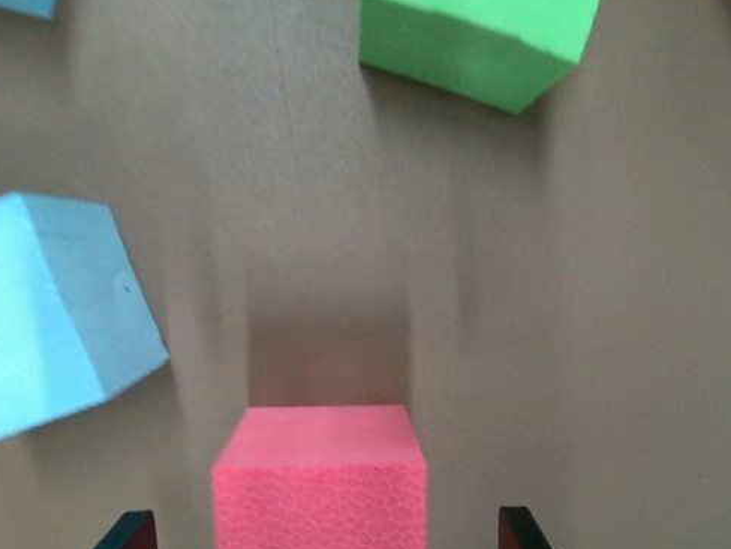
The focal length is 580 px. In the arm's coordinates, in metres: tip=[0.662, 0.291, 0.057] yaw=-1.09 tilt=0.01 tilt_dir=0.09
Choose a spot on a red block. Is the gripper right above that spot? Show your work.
Red block: at (318, 530)
Going straight down, the gripper lands at: (327, 518)
Offset right in the image ≈ -0.002 m
Offset up in the image ≈ -0.001 m
Image right, in the arm's axes = (cos(yaw), sin(yaw)) = (cos(-1.09), sin(-1.09)) = (0.462, -0.887)
Image up, in the arm's axes = (-sin(yaw), cos(yaw)) = (0.887, 0.462)
Move = offset right × image right + offset up × image up = -0.002 × (0.462, -0.887) + (-0.001) × (0.887, 0.462) = (-0.002, 0.001) m
New position = tip + move = (0.662, 0.291) + (-0.002, 0.001) = (0.660, 0.292) m
Distance to move = √((-0.002)² + 0.001²) = 0.002 m
Lined up (within 0.02 m)? 0.002 < 0.02, so yes
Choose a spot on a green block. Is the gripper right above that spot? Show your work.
Green block: at (483, 12)
Going straight down, the gripper lands at: (327, 518)
Offset right in the image ≈ 0.044 m
Offset up in the image ≈ 0.137 m
Image right, in the arm's axes = (cos(yaw), sin(yaw)) = (cos(-1.09), sin(-1.09)) = (0.462, -0.887)
Image up, in the arm's axes = (-sin(yaw), cos(yaw)) = (0.887, 0.462)
Move = offset right × image right + offset up × image up = 0.044 × (0.462, -0.887) + 0.137 × (0.887, 0.462) = (0.142, 0.024) m
New position = tip + move = (0.662, 0.291) + (0.142, 0.024) = (0.804, 0.315) m
Distance to move = √(0.142² + 0.024²) = 0.144 m
Lined up (within 0.02 m)? 0.144 ≥ 0.02, so no
